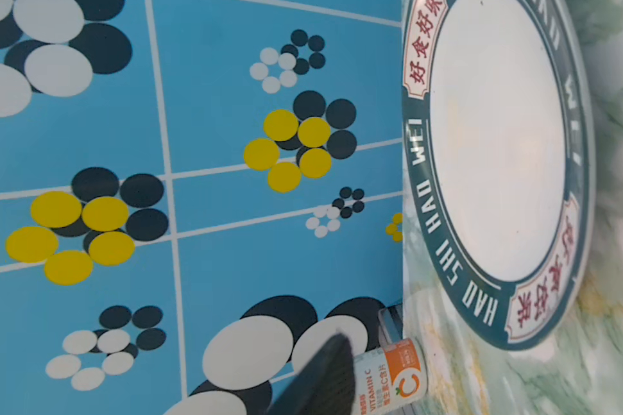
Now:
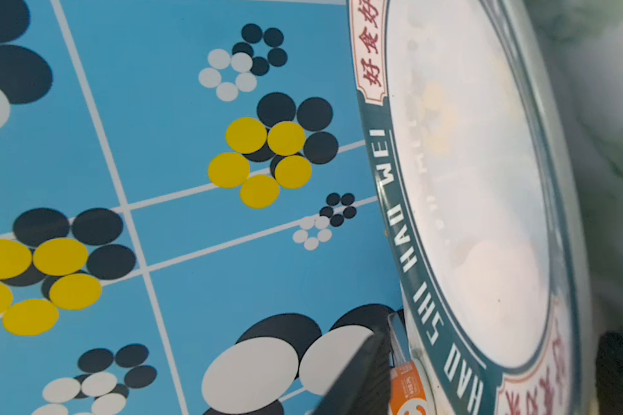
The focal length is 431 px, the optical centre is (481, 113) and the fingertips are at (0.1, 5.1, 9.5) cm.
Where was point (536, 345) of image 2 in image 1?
[547, 247]
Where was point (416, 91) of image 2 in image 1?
[460, 85]
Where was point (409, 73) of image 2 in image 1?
[456, 72]
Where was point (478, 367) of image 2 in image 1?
[493, 290]
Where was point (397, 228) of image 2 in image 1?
[424, 198]
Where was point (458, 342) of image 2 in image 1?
[475, 278]
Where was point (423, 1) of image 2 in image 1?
[477, 19]
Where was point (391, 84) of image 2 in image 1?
[433, 82]
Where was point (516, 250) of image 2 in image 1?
[533, 192]
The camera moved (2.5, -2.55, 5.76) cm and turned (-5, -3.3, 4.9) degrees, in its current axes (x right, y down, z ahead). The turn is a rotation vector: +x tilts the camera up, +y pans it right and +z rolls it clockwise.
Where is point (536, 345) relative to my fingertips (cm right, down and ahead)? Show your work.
Same point in image 1: (547, 247)
Lens distortion: small
With the camera's turn undone = (547, 247) rotated by (5, 3.3, -4.9) degrees = (580, 201)
Disparity in y = 201 - 345 = -144 px
Pixels from centre = 201 - 113 = 88 px
Depth = (focal length * move down - pixels from centre * move ahead) / disparity = (431 * (-2.55) - 88 * 5.76) / (-144) = (-1099.05 - 506.88) / (-144) = -1605.93 / (-144) = 11.2 cm
Right of the camera ≈ 1.4 cm
Down from the camera ≈ 5.6 cm
Offset = (right, down, depth) - fingertips = (1.4, 5.6, 11.2) - (0.1, 5.1, 9.5) = (1.3, 0.5, 1.7) cm
Between the fingers? maybe
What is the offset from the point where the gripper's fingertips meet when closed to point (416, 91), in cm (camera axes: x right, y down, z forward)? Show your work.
Same point in image 1: (460, 85)
Lens distortion: small
With the camera's turn undone = (460, 85) rotated by (5, 3.3, -4.9) degrees = (481, 48)
Disparity in x = 481 - 416 = 65 px
Pixels from centre = 481 - 481 = 0 px
Depth = (focal length * move right - pixels from centre * move ahead) / disparity = (431 * 2.5 - 0 * 5.76) / 65 = (1077.5 - 0) / 65 = 1077.5 / 65 = 16.6 cm
Right of the camera = (x - centre x) * depth / focal length = (416 - 481) * 16.6 / 431 = -2.5 cm
Down from the camera = (y - centre y) * depth / focal length = (91 - 113) * 16.6 / 431 = -0.8 cm
Offset = (right, down, depth) - fingertips = (-2.5, -0.8, 16.6) - (0.1, 5.1, 9.5) = (-2.6, -5.9, 7.1) cm
Between the fingers? no
